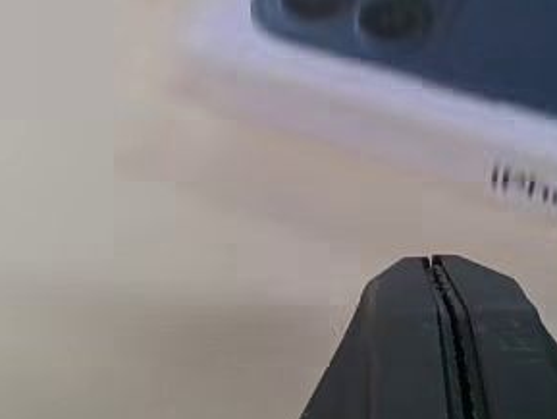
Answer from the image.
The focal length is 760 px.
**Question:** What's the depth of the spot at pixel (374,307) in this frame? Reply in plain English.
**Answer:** In camera coordinates, the spot at pixel (374,307) has a depth of 7.8 centimetres.

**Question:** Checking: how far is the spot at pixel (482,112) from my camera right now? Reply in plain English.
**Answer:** The camera is separated from the spot at pixel (482,112) by 13.2 centimetres.

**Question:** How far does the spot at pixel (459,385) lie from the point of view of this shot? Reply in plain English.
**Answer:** The camera sees the spot at pixel (459,385) at a depth of 6.7 centimetres.

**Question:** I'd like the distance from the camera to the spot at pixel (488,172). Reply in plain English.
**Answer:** From the viewpoint of this photo, the spot at pixel (488,172) is 13.6 centimetres away.

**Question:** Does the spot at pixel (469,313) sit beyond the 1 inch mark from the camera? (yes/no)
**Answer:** yes

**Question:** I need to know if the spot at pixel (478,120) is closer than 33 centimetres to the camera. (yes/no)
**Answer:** yes

